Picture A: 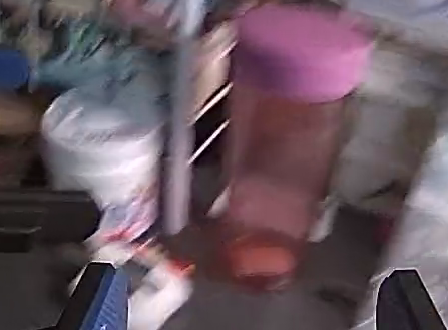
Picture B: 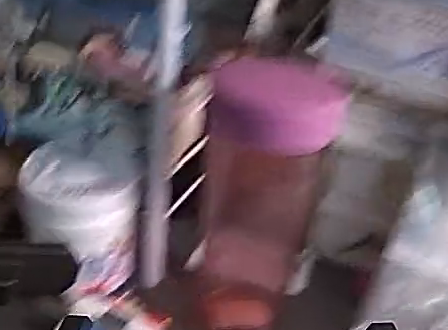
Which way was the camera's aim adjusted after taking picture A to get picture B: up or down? up
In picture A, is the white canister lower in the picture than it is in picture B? no
